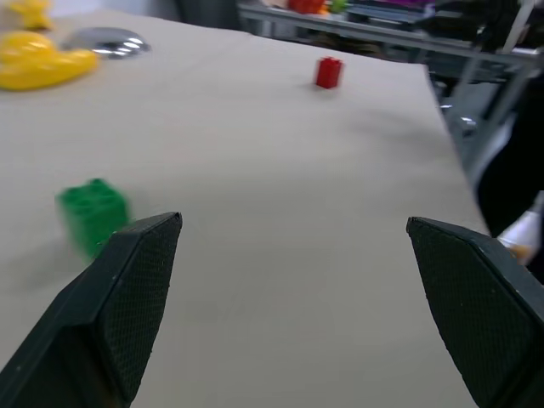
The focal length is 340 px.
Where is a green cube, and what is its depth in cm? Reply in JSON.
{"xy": [93, 208], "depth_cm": 20.1}
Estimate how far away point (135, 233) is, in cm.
7.6
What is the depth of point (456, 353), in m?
0.076
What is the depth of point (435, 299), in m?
0.086
